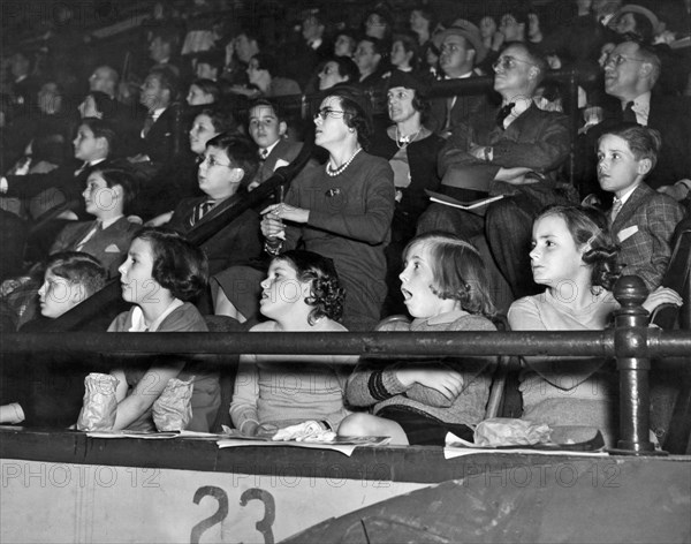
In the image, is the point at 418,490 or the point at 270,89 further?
the point at 270,89

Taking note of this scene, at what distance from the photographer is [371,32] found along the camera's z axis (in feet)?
23.0

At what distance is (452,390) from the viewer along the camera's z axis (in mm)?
2809

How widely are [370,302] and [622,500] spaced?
188cm

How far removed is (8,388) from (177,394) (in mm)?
890

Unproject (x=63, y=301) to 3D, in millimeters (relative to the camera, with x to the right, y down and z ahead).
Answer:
(-1109, 116, 3996)

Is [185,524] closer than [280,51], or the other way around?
[185,524]

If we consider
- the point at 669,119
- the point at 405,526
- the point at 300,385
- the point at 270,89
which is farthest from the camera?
the point at 270,89

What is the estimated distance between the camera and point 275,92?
6.84 metres

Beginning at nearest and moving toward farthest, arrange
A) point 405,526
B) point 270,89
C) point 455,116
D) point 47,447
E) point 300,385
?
point 405,526, point 47,447, point 300,385, point 455,116, point 270,89

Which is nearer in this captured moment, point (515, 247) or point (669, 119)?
point (515, 247)

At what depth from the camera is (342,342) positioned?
241 cm

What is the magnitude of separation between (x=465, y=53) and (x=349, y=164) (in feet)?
6.80

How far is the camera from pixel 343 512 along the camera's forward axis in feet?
7.77

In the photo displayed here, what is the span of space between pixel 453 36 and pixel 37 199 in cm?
264

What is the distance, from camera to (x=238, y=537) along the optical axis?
2.46 meters

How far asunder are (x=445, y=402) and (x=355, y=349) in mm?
530

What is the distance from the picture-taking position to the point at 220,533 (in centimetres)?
247

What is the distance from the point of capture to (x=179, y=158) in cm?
595

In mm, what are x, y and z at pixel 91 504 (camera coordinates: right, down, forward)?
(-663, 606, 2648)

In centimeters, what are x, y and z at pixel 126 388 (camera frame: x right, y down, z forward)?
(-75, 40, 346)

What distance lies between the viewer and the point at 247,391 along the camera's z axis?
333 cm

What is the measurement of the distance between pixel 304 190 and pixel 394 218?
1.38 feet
